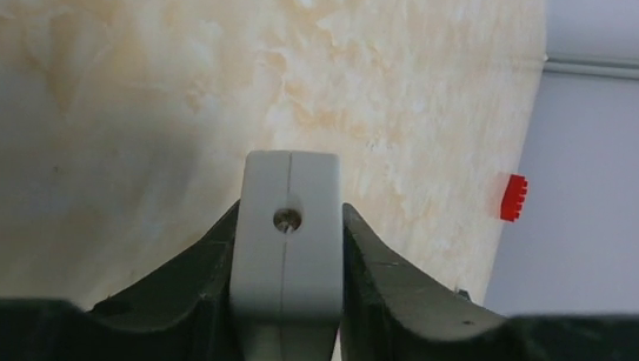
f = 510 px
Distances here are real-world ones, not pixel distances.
Measure how far the spot at pixel <61, 205> and the spot at pixel <605, 234> are from each other.

33.1 inches

Measure how far the spot at pixel <501, 92> and the spot at pixel <434, 194> are from each other.

9.1 inches

Measure how far the spot at pixel <39, 202> and the spot at pixel <365, 11> are from each other.

6.8 inches

hey which is further back, the spot at pixel <247, 175> or the spot at pixel <434, 194>

The spot at pixel <434, 194>

